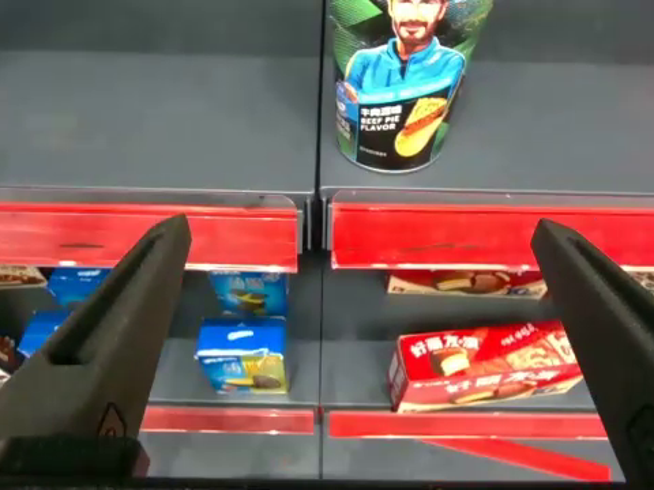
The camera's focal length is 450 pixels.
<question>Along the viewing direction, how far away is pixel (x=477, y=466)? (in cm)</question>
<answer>75.1 centimeters from the camera.</answer>
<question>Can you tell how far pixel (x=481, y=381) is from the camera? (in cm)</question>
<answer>About 49.0 centimeters.</answer>
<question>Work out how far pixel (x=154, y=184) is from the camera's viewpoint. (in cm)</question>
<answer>Looks like 25.3 centimeters.</answer>
